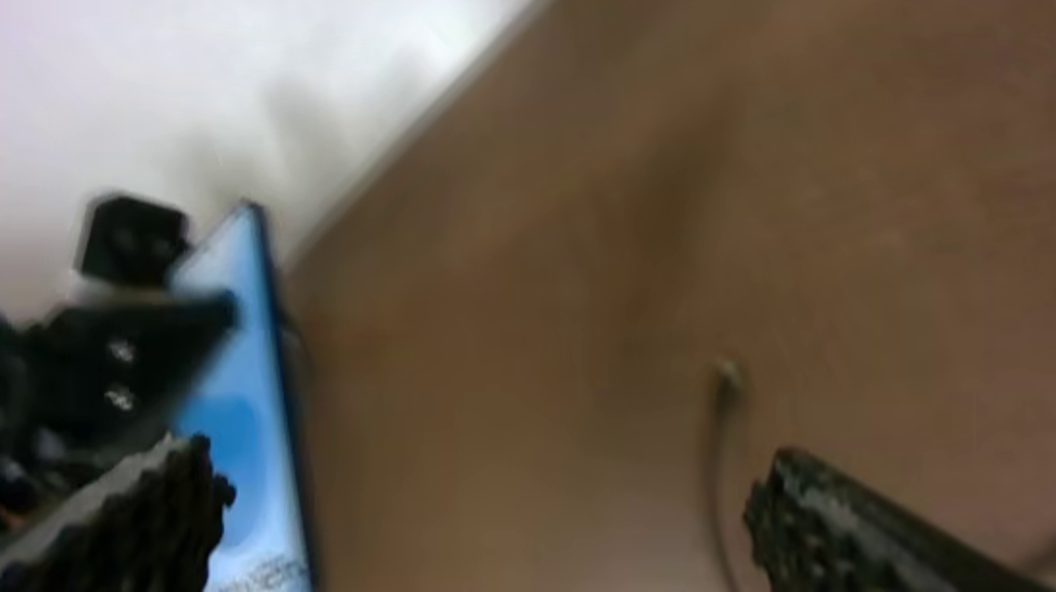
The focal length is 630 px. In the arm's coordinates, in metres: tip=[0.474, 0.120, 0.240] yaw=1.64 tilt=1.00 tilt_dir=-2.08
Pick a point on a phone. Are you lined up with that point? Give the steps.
Phone: at (240, 409)
Going straight down, the gripper lands at: (998, 351)
Gap right in the picture ≈ -0.153 m
Gap up in the picture ≈ -0.018 m
Picture right, in the arm's axes = (cos(yaw), sin(yaw)) = (cos(1.64), sin(1.64)) = (-0.069, 0.998)
Picture up, in the arm's axes = (-sin(yaw), cos(yaw)) = (-0.998, -0.069)
Move = gap right * picture right + gap up * picture up = -0.153 * (-0.069, 0.998) + (-0.018) * (-0.998, -0.069) = (0.029, -0.151) m
New position = tip + move = (0.474, 0.120) + (0.029, -0.151) = (0.503, -0.031) m
Distance to move = sqrt(0.029^2 + (-0.151)^2) = 0.154 m
Lined up (within 0.02 m)? 0.154 >= 0.02, so no
